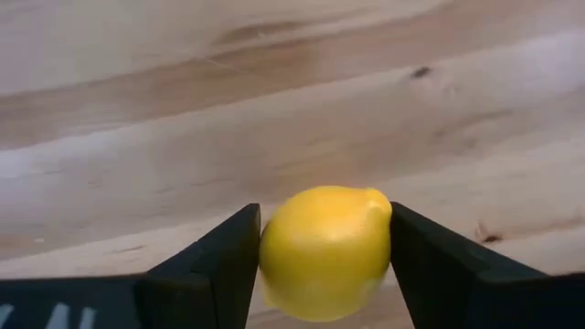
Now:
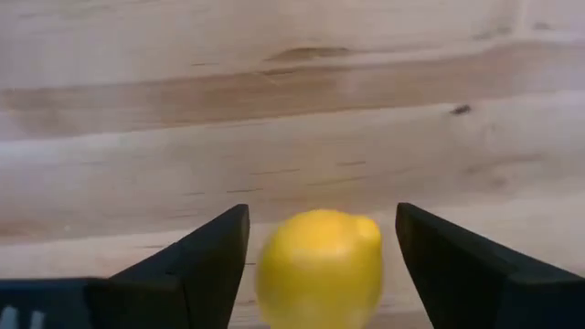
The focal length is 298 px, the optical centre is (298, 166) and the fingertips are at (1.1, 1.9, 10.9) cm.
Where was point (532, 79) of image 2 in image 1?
[486, 31]
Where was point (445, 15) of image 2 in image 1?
out of view
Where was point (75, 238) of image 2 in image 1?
[52, 249]
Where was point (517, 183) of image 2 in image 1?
[487, 141]
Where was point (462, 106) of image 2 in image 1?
[421, 69]
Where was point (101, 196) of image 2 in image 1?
[72, 203]
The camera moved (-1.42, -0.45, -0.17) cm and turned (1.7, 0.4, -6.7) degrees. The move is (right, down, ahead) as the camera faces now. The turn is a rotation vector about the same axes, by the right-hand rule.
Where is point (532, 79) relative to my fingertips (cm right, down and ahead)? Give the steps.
Match in image 1: (486, 31)
Lens distortion: small
Without the rotation = (486, 31) rotated by (-1.7, -0.4, 6.7) degrees = (495, 64)
Disparity in x = 495 - 532 = -37 px
Pixels from centre = 495 - 298 = 197 px
Depth = (focal length * move right - pixels from centre * move ahead) / disparity = (298 * (-1.42) - 197 * (-0.17)) / (-37) = (-423.16 - (-33.49)) / (-37) = -389.67 / (-37) = 10.5 cm
Right of the camera: about 8.4 cm
Down from the camera: about -3.1 cm
Offset = (right, down, depth) - fingertips = (8.4, -3.1, 10.5) - (1.1, 1.9, 10.9) = (7.3, -5.0, -0.4) cm
Between the fingers? no
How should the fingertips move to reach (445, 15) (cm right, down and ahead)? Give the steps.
Match in image 1: out of view, so can't triangulate
Depth by eye: about 9.8 cm
Right of the camera = (x - centre x) * depth / focal length = (445 - 298) * 9.8 / 298 = 4.8 cm
Down from the camera = (y - centre y) * depth / focal length = (15 - 166) * 9.8 / 298 = -5.0 cm
Offset = (right, down, depth) - fingertips = (4.8, -5.0, 9.8) - (1.1, 1.9, 10.9) = (3.7, -6.9, -1.1) cm
Between the fingers? no
